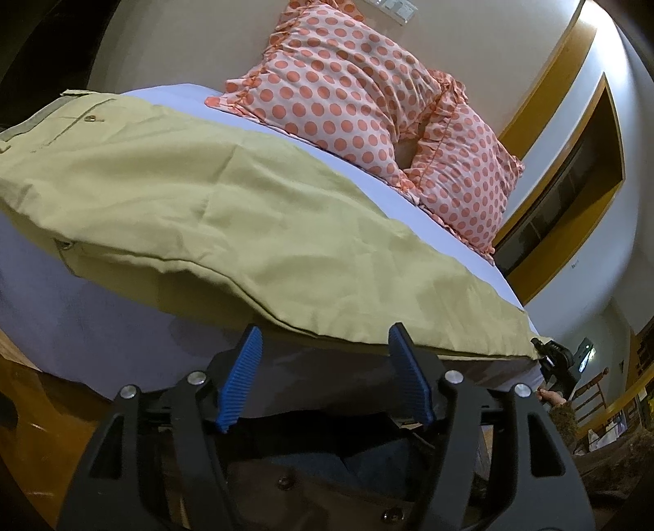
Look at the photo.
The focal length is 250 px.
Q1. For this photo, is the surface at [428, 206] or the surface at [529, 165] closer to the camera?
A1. the surface at [428, 206]

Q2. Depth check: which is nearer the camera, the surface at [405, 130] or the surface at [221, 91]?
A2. the surface at [221, 91]

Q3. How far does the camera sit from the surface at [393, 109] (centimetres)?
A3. 52.1 cm

